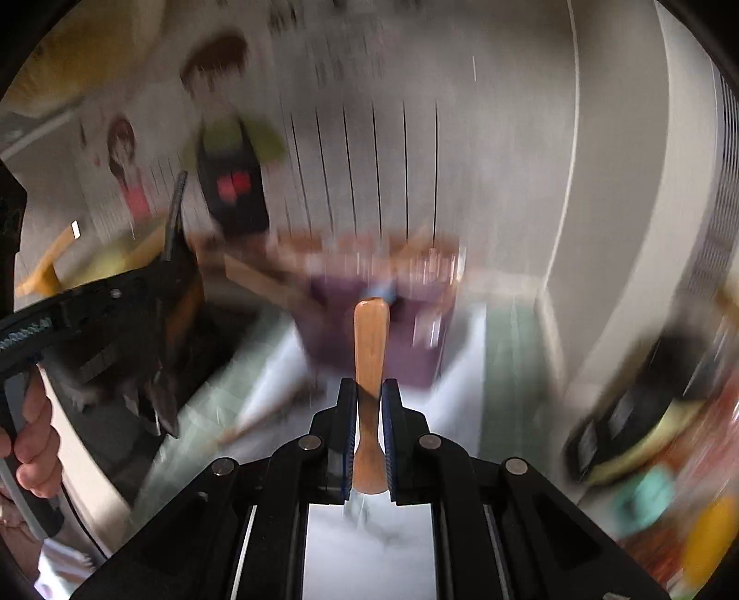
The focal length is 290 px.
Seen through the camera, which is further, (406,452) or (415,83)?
(415,83)

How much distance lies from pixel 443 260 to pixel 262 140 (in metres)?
0.346

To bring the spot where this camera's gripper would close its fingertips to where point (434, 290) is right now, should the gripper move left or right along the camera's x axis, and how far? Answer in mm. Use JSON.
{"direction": "right", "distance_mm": 79}

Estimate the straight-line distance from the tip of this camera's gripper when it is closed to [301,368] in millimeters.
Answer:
283

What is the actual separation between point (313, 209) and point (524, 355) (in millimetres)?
387

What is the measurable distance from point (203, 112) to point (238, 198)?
18.6cm

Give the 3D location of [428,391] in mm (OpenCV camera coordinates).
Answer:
(76, 98, 343)

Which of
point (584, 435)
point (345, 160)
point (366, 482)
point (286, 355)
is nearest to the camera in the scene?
point (366, 482)

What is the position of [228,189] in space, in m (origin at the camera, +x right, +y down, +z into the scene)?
(-0.257, -0.227, 0.444)

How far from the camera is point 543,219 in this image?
327mm

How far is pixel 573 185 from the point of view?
27.0 cm

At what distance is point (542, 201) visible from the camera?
312 millimetres

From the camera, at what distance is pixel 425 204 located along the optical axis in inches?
14.80

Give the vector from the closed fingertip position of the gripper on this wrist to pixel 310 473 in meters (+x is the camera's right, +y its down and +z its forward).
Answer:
(-0.017, 0.009, -0.059)

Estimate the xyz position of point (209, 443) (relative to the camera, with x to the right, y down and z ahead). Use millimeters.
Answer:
(-205, 169, 298)

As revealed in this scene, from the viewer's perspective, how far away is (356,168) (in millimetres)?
366

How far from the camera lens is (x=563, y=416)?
0.877 ft

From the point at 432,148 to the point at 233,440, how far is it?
0.455 metres

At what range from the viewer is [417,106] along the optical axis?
0.284 metres

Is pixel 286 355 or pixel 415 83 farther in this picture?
pixel 286 355

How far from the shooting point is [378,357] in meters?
0.120

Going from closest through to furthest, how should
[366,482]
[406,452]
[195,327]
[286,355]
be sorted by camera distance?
1. [406,452]
2. [366,482]
3. [195,327]
4. [286,355]

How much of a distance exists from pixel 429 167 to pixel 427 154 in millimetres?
18

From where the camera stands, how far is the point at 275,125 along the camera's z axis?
0.344 metres

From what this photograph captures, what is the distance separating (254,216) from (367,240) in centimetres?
22.0

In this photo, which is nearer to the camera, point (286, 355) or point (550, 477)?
point (550, 477)

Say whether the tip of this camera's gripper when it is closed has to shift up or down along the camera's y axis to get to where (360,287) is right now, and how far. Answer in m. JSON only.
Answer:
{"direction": "up", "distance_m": 0.070}
